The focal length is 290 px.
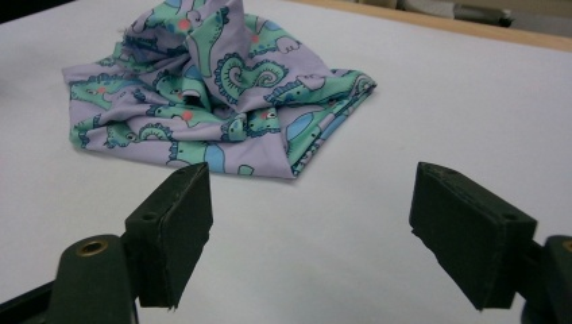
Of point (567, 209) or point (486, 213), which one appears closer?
point (486, 213)

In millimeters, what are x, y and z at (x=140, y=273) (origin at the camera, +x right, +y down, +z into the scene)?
(-33, 26, 67)

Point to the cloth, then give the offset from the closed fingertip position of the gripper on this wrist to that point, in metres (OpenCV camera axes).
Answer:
(217, 95), offset (-0.062, -0.059, 0.119)

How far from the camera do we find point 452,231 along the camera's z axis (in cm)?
8.0

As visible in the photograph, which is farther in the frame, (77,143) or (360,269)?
(77,143)

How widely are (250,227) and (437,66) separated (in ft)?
0.815

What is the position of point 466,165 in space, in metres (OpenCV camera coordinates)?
(0.124, 0.003, 0.200)

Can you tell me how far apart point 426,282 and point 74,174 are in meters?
0.239

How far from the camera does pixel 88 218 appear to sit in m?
0.184

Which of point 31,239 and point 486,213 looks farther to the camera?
point 31,239

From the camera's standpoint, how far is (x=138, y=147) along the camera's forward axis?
0.723ft

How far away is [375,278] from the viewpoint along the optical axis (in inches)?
5.88

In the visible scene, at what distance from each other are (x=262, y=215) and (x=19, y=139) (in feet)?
0.735

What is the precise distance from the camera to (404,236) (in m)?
0.165

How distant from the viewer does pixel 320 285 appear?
14.8 cm

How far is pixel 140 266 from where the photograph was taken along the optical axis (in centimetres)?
6.7

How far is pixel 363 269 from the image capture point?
15.3 cm

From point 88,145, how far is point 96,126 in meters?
0.016
